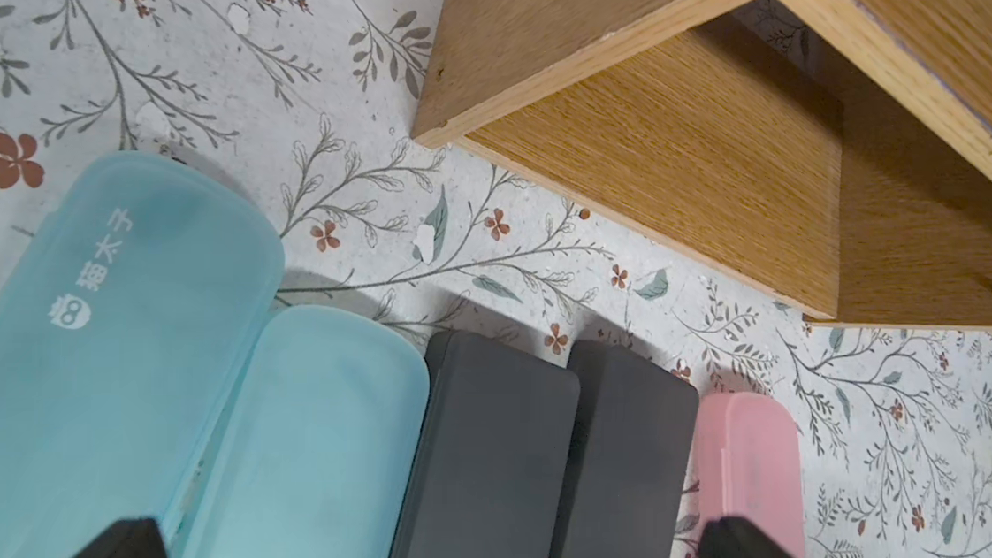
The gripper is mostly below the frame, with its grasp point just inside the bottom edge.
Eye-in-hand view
The approach depth from the fingertips to the pink case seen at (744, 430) is about 19.3cm.
With respect to the gripper tips, the lateral displacement of the pink case is 17.4cm right.
